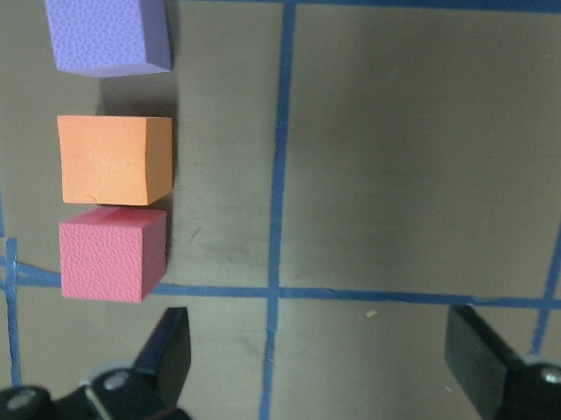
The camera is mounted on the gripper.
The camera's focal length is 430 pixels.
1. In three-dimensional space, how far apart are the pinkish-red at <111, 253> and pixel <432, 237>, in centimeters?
approx 25.7 cm
